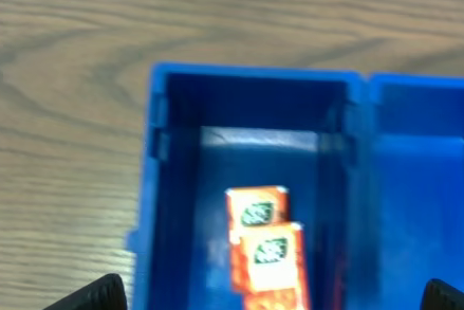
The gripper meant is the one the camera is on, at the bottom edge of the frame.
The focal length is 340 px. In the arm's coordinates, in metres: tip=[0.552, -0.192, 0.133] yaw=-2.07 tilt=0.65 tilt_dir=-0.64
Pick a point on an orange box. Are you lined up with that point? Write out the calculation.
Orange box: pixel (277, 296)
Where the gripper would land if lowered straight down: (260, 269)
Error right in the image ≈ 0.009 m
Error up in the image ≈ -0.012 m
Image right, in the arm's axes = (cos(yaw), sin(yaw)) = (cos(-2.07), sin(-2.07)) = (-0.479, -0.878)
Image up, in the arm's axes = (-sin(yaw), cos(yaw)) = (0.878, -0.479)
Move = error right × image right + error up × image up = 0.009 × (-0.479, -0.878) + (-0.012) × (0.878, -0.479) = (-0.015, -0.002) m
Goal = tip + move = (0.552, -0.192) + (-0.015, -0.002) = (0.537, -0.194) m
Distance to move = √((-0.015)² + (-0.002)²) = 0.015 m
Lined up (within 0.02 m)? 0.015 < 0.02, so yes
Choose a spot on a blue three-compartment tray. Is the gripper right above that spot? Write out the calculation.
Blue three-compartment tray: pixel (444, 171)
Where the gripper would land if lowered straight down: (260, 269)
Error right in the image ≈ 0.124 m
Error up in the image ≈ 0.062 m
Image right, in the arm's axes = (cos(yaw), sin(yaw)) = (cos(-2.07), sin(-2.07)) = (-0.479, -0.878)
Image up, in the arm's axes = (-sin(yaw), cos(yaw)) = (0.878, -0.479)
Move = error right × image right + error up × image up = 0.124 × (-0.479, -0.878) + 0.062 × (0.878, -0.479) = (-0.005, -0.139) m
Goal = tip + move = (0.552, -0.192) + (-0.005, -0.139) = (0.547, -0.331) m
Distance to move = √((-0.005)² + (-0.139)²) = 0.139 m
Lined up (within 0.02 m)? 0.139 ≥ 0.02, so no
